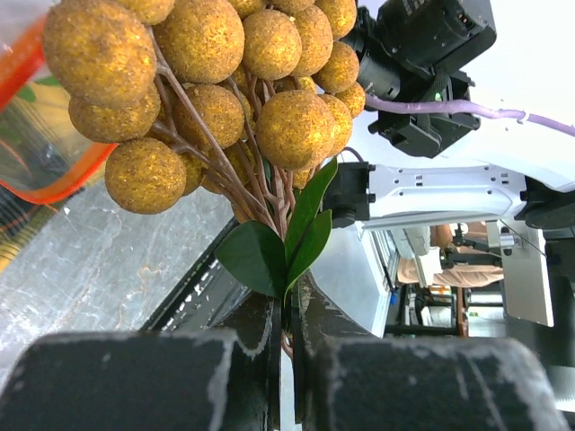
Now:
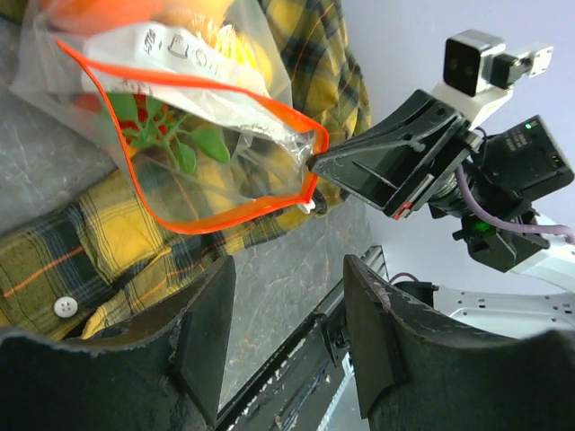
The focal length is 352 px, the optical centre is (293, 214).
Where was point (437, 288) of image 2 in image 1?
[373, 168]
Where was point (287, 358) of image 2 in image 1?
[209, 269]
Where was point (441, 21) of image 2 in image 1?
out of view
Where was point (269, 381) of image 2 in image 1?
[188, 298]
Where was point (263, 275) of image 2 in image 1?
hidden
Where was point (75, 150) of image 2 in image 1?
out of view
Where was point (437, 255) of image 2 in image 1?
hidden
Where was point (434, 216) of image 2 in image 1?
hidden
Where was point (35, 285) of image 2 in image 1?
out of view
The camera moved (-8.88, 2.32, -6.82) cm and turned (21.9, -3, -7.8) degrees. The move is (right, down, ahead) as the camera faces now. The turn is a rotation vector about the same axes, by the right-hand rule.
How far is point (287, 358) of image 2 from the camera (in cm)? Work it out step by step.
Same point in image 1: (209, 269)
Lens distortion: small
Corrected for the turn = (209, 269) rotated by (-21.9, 3, 7.8) degrees = (201, 408)
Disparity in x = 201 − 287 = -86 px
Pixels from centre = 201 − 293 = -92 px
Depth = (focal length × move right − pixels from centre × move ahead) / disparity = (352 × (-8.88) − (-92) × (-6.82)) / (-86) = (-3125.76 − 627.44) / (-86) = -3753.2 / (-86) = 43.6 cm
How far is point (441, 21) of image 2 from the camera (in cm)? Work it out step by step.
Same point in image 1: out of view, so can't triangulate
Depth by eye ≈ 72.0 cm
